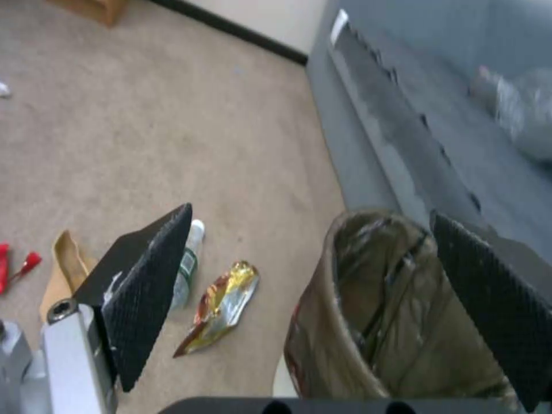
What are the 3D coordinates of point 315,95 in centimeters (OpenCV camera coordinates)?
(17.6, -38.1, 124.1)

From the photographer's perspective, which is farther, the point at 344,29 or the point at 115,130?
the point at 344,29

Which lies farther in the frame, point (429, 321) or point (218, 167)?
point (218, 167)

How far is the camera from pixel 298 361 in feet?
1.121

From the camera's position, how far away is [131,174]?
0.632m

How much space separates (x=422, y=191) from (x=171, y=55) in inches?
34.76

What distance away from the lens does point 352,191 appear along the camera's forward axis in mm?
844

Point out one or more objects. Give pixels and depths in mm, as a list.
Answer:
- can (390, 321): 484 mm

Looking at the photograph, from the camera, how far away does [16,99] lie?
2.044 feet

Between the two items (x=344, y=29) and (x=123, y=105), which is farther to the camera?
(x=344, y=29)

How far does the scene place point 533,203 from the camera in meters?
0.597

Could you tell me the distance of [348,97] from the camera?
0.935m

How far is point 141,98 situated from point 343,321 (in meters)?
0.755

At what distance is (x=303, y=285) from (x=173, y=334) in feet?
0.953

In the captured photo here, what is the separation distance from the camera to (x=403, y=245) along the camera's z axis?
438mm

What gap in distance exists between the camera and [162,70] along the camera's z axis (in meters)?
0.923

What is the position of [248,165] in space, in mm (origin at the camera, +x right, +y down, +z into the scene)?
(-78, -97, 813)

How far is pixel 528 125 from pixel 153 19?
1.281m
